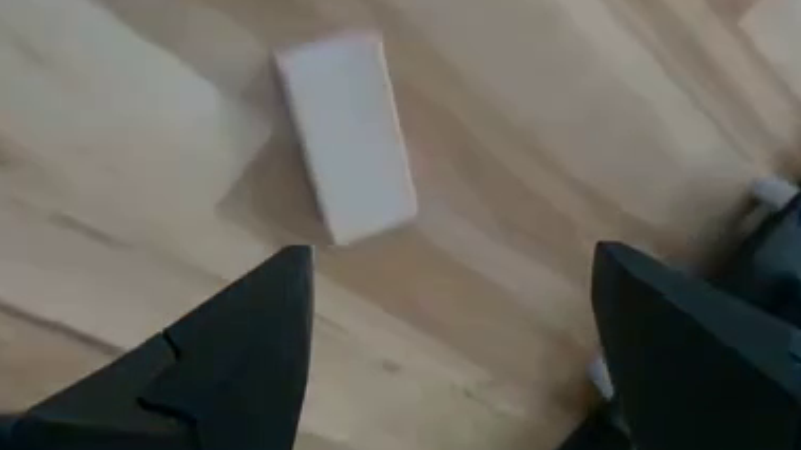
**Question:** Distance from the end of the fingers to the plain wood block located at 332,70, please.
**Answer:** 104 millimetres.

